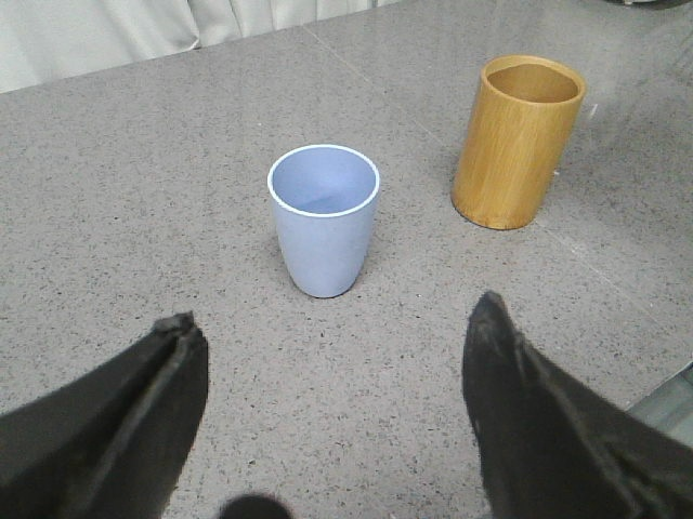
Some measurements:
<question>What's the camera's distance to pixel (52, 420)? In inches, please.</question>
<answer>2.8 inches from the camera.</answer>
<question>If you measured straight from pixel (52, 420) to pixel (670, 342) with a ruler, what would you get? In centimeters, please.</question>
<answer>Just about 44.4 centimeters.</answer>
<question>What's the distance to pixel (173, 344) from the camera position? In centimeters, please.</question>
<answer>Around 9.7 centimeters.</answer>
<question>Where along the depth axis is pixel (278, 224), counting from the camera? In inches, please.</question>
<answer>It's roughly 14.6 inches from the lens.</answer>
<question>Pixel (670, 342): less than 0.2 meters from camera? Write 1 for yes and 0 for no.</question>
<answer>0</answer>
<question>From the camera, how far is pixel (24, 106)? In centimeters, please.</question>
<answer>The camera is 61.0 centimeters from pixel (24, 106).</answer>
